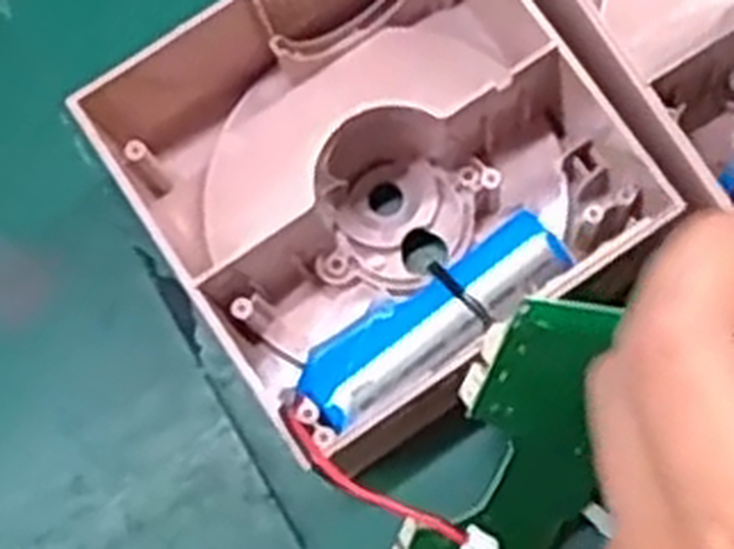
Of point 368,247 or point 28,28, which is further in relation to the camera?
point 28,28

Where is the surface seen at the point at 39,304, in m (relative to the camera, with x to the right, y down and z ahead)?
(-0.083, 0.007, 0.340)

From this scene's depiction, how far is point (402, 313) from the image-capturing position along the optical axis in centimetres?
30.5

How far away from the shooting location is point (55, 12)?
1.170ft

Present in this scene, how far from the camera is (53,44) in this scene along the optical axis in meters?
0.354

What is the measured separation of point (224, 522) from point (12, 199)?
10.0 centimetres

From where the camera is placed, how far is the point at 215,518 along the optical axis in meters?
0.324

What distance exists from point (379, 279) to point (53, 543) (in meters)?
0.101

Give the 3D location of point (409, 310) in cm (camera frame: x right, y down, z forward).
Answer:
(1.0, 0.8, 30.6)

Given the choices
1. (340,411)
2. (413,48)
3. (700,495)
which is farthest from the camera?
(413,48)

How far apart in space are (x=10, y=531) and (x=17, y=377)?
0.125 ft

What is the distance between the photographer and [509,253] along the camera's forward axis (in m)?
0.302

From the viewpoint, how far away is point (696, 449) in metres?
0.211

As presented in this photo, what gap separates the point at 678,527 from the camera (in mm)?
217

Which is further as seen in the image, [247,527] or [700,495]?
[247,527]

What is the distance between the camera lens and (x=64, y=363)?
0.336m

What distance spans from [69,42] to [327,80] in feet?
0.242

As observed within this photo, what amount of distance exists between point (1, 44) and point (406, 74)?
4.33 inches

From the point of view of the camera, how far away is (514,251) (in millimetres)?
302

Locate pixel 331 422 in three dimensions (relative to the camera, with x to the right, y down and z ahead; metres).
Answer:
(-0.008, 0.033, 0.296)

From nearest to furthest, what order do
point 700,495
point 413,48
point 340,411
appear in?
point 700,495, point 340,411, point 413,48
